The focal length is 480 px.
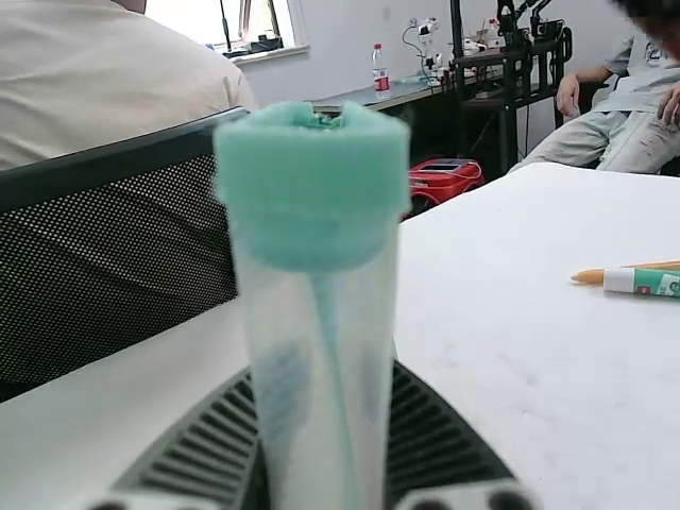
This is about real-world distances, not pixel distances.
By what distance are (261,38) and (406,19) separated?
79.5 cm

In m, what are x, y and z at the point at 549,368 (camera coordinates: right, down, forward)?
(0.134, 0.073, 0.311)

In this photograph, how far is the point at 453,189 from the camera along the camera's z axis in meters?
1.891

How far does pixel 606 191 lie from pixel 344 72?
2191 mm

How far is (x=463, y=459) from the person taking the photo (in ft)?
0.399

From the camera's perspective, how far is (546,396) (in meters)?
0.289

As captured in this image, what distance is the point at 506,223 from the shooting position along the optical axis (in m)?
0.527

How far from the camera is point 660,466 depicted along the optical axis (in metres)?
0.231

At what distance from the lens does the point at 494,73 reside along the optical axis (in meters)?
2.050

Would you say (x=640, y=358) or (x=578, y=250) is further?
(x=578, y=250)

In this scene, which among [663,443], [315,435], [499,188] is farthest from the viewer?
[499,188]

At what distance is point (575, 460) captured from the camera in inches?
9.68

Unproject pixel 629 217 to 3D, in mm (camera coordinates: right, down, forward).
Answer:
(285, -38, 477)

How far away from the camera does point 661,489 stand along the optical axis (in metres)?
0.220

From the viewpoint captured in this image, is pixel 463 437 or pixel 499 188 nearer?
pixel 463 437

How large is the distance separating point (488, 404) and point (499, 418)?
0.042ft

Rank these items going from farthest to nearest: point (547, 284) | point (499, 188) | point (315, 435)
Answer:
point (499, 188) → point (547, 284) → point (315, 435)

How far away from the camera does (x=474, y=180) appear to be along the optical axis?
6.378 feet

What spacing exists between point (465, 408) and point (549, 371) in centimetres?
6.2

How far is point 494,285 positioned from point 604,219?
0.525 feet

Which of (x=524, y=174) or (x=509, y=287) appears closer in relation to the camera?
(x=509, y=287)

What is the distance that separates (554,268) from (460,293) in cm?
8.5

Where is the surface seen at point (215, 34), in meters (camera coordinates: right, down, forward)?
(-0.600, -1.047, 2.285)
